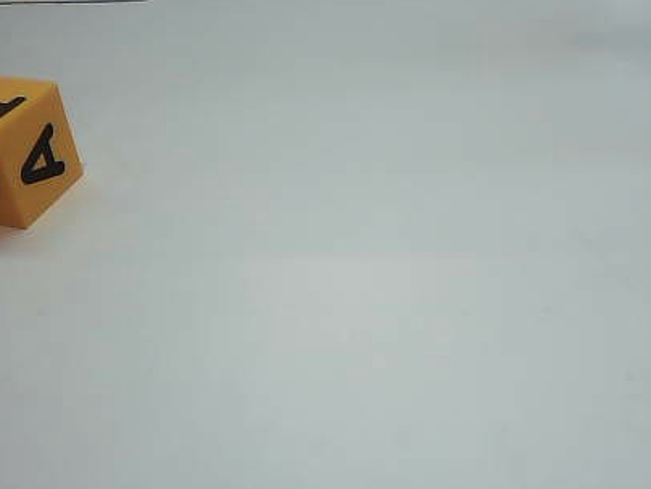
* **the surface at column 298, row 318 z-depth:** 29 cm
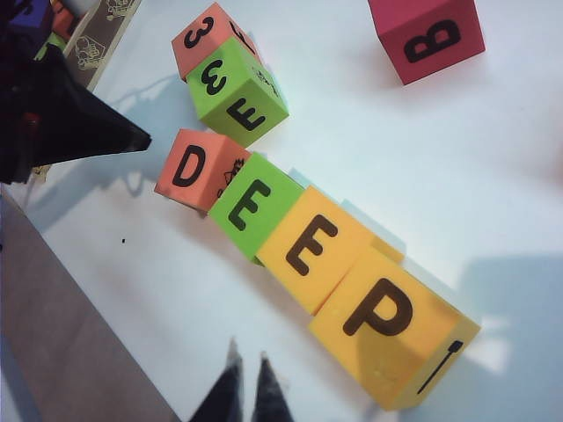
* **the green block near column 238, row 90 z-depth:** 28 cm
